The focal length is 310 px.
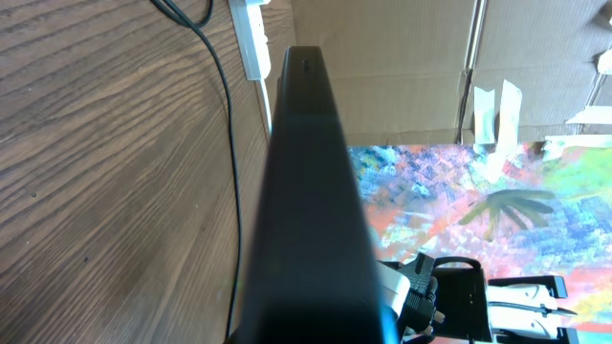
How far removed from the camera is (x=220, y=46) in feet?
1.22

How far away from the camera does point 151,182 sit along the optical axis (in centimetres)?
25.0

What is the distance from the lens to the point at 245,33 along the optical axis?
0.42m

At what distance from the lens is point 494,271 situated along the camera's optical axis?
1168 mm

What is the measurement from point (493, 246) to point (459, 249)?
0.12 metres

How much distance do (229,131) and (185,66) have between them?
10.8cm

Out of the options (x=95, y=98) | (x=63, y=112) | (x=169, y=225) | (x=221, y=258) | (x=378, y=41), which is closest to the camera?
(x=63, y=112)

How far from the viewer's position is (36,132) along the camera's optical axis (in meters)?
0.16

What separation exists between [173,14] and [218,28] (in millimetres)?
98

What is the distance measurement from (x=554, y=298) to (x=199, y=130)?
484 millimetres

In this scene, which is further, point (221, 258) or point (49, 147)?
point (221, 258)

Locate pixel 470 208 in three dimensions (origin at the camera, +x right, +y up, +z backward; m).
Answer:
(0.549, -0.120, -1.033)

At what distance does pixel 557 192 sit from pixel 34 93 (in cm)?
122.7

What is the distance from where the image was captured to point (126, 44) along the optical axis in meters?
0.23

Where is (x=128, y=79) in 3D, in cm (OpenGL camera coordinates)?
(-13.1, 6.9, -22.7)

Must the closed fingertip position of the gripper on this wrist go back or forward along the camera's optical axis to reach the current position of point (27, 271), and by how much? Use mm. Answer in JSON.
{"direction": "forward", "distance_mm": 62}

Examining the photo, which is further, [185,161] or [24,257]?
[185,161]

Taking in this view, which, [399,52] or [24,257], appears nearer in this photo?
[24,257]

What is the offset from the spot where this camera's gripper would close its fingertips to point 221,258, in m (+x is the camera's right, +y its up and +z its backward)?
(-0.100, -0.067, -0.271)

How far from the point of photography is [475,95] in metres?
0.81

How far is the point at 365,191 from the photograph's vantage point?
103.7cm

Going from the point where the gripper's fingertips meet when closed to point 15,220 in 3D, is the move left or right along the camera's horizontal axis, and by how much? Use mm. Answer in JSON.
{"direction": "left", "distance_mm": 143}

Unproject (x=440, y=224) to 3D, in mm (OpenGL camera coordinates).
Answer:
(467, -179, -1081)

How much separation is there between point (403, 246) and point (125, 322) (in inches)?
46.50

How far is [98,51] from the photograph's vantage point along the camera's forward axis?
0.20m

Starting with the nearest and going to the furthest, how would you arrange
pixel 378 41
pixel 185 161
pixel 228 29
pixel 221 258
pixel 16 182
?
pixel 16 182 → pixel 185 161 → pixel 221 258 → pixel 228 29 → pixel 378 41

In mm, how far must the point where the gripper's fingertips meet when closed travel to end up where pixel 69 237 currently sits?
161
